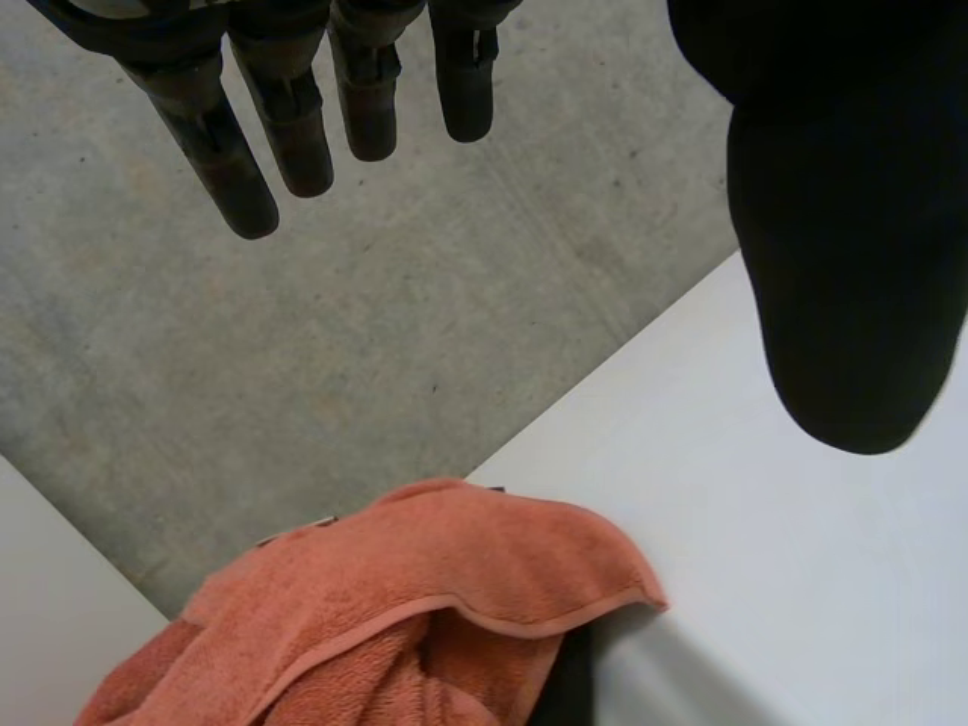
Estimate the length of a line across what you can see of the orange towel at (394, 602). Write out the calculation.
Physical span ≈ 26.5 cm
Edge pixels: (189, 602), (667, 602)
Apparent span = 667 - 189 = 478 px
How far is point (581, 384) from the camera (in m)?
0.675
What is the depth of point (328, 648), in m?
0.244
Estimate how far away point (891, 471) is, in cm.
27.4
